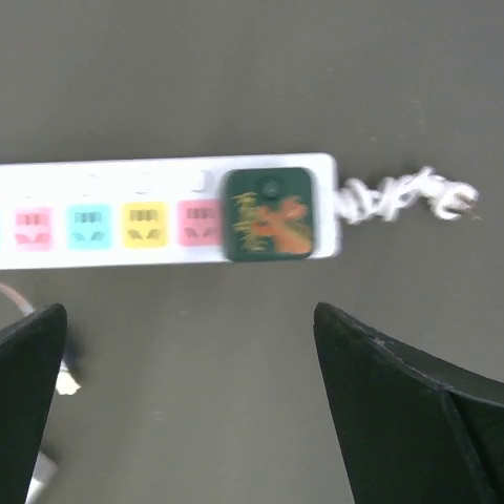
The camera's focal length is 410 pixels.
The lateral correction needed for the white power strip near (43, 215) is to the left.
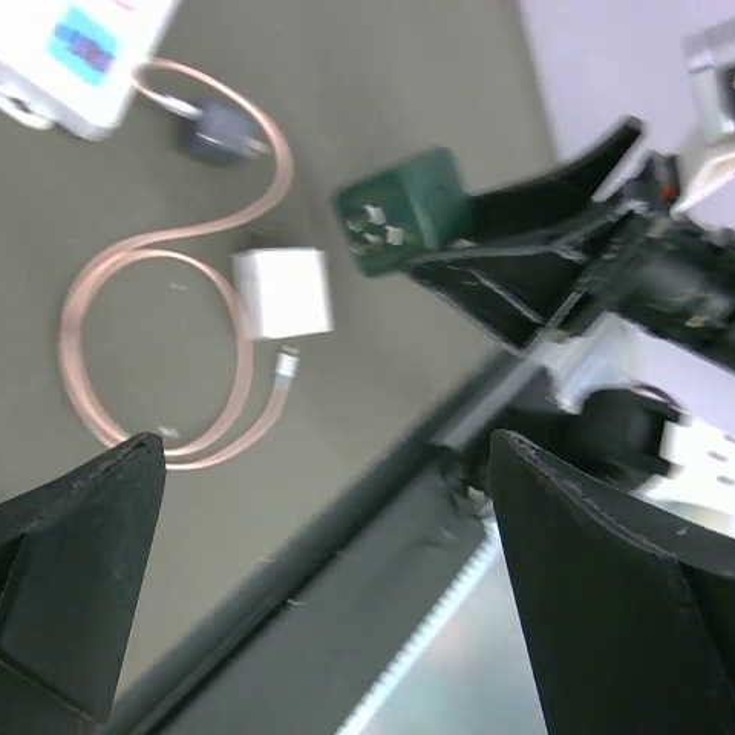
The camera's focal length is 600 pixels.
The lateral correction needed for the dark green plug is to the right.
